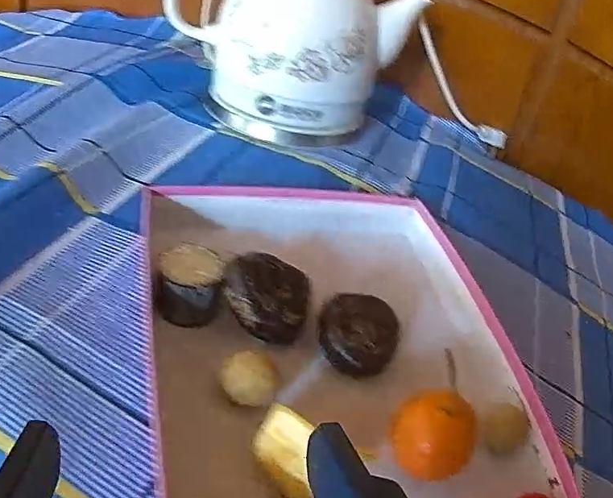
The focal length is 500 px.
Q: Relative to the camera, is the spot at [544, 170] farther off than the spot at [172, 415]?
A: Yes
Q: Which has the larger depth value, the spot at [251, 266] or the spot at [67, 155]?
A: The spot at [67, 155] is deeper.
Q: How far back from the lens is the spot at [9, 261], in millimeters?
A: That's 242 mm.
